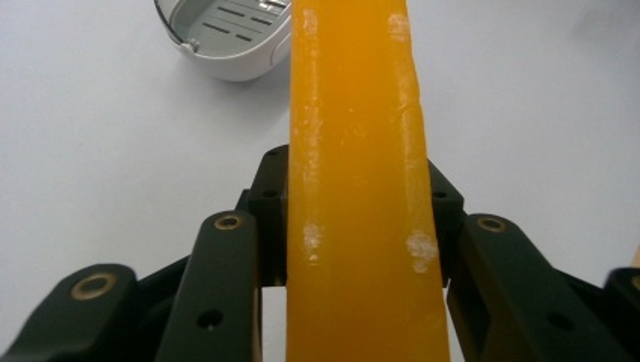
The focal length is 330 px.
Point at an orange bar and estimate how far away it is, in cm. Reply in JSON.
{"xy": [366, 305], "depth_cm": 6.9}
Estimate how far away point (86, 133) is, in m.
0.226
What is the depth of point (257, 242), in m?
0.073
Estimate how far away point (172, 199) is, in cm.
21.5
